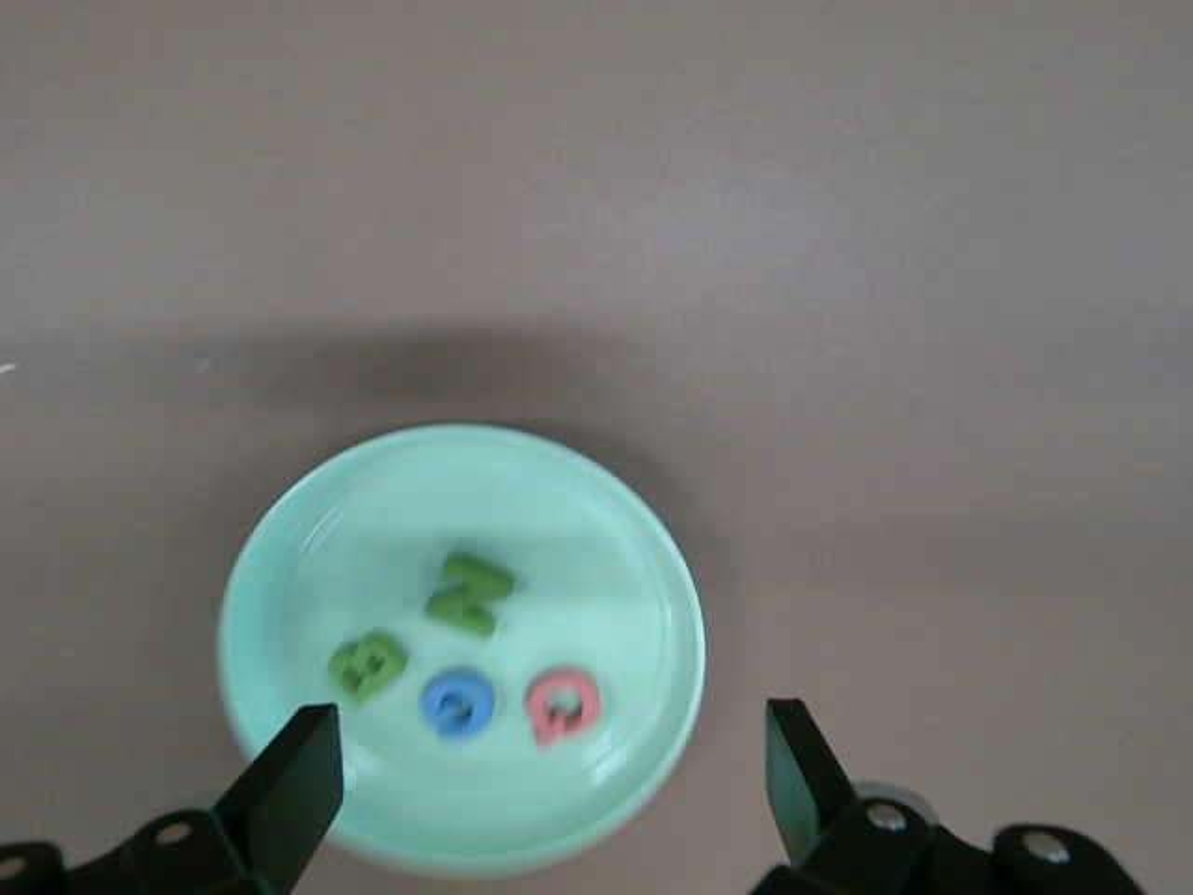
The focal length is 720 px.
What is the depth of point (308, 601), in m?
0.31
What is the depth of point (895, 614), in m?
0.32
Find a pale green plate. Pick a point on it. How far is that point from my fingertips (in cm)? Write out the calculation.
Where the fingertips would meet: pixel (553, 713), depth: about 16.4 cm
Pale green plate: pixel (373, 524), depth: about 30.5 cm
Forward = object depth - fingertip depth = 30.5 - 16.4 = 14.1 cm
Right of the fingertips: about -8.5 cm
Down from the fingertips: about -2.8 cm
Straight-line distance = sqrt(forward^2 + right^2 + down^2) = sqrt(14.1^2 + (-8.5)^2 + (-2.8)^2) = 16.7 cm
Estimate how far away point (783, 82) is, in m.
0.28
